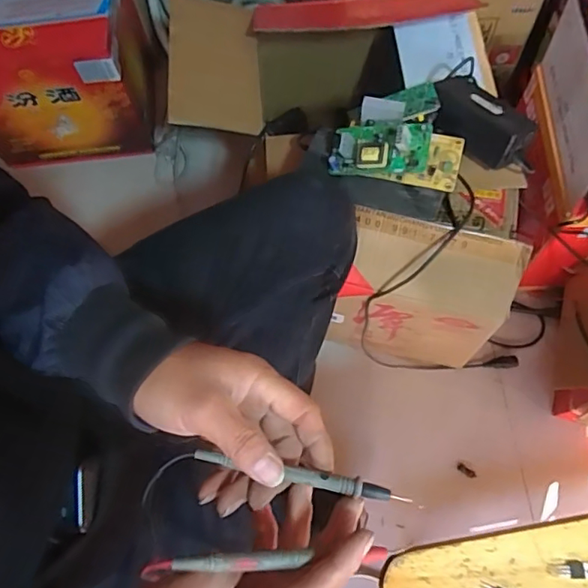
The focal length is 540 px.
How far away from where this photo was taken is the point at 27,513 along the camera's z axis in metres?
0.320

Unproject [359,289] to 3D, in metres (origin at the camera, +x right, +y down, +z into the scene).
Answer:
(0.091, -0.006, 0.743)

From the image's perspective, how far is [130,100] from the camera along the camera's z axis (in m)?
1.042

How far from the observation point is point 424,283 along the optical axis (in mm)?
705

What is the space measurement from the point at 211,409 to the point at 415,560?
18.7 centimetres

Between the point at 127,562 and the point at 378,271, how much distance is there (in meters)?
0.449

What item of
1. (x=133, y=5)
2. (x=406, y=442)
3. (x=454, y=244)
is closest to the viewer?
(x=454, y=244)

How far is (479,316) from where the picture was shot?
715 millimetres

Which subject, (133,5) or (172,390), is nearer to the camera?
(172,390)

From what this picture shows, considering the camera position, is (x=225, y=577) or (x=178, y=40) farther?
(x=178, y=40)

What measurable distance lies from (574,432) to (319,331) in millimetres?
525

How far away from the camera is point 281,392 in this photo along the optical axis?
13.97 inches

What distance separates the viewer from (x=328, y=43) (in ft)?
3.388

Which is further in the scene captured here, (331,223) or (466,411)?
(466,411)

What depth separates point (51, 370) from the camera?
0.370 m

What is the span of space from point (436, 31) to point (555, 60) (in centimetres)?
20.3

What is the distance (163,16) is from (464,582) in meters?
1.215

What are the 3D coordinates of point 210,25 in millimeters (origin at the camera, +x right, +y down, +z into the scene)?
(-135, -436, 886)

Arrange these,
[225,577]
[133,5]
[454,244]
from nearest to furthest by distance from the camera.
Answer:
[225,577]
[454,244]
[133,5]

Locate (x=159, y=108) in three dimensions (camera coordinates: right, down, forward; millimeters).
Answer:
(-297, -410, 1205)

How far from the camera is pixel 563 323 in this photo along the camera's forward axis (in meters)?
0.984

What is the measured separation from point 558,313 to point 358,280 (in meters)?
0.473

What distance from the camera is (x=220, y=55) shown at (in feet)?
2.898
